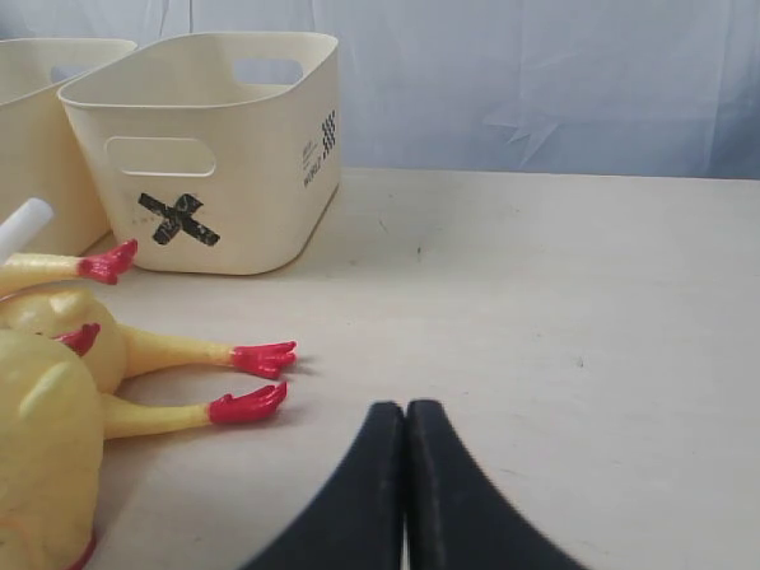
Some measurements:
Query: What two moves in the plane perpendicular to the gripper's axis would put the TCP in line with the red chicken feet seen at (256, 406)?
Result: left: 83mm, down: 125mm
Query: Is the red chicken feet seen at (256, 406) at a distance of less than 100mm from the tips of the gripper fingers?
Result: no
